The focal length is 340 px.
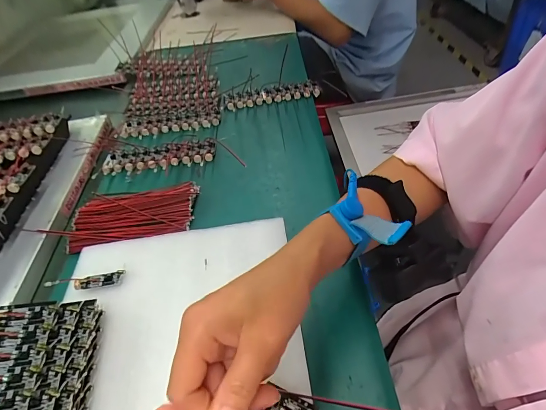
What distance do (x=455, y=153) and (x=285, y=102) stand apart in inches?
13.39

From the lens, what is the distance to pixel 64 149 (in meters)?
0.51

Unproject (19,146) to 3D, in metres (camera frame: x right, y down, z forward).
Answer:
(-0.330, -0.076, 0.449)

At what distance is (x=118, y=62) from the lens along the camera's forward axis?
69.8 centimetres

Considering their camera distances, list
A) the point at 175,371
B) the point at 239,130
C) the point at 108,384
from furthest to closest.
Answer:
the point at 239,130
the point at 108,384
the point at 175,371

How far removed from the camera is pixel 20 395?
23.1 cm

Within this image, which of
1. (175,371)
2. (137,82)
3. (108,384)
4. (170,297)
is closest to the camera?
(175,371)

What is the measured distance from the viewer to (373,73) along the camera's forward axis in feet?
3.37

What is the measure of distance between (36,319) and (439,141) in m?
0.35

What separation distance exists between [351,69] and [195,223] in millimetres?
831

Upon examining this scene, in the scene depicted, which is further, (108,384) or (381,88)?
(381,88)

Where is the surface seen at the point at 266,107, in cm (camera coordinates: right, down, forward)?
(-1.0, -15.8, 55.8)

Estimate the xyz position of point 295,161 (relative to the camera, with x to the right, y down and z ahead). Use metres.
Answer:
(0.029, -0.057, 0.451)

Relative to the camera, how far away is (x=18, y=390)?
23.3 cm

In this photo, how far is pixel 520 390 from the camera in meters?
0.21

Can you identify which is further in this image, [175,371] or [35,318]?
[35,318]

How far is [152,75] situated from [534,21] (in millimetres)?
1987

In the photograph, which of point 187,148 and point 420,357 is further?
point 187,148

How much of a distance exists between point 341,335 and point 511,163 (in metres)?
0.19

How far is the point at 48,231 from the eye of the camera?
379 millimetres

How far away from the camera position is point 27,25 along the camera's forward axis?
94.4 cm

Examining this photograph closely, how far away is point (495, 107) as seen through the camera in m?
0.25

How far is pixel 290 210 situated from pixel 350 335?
0.15 m
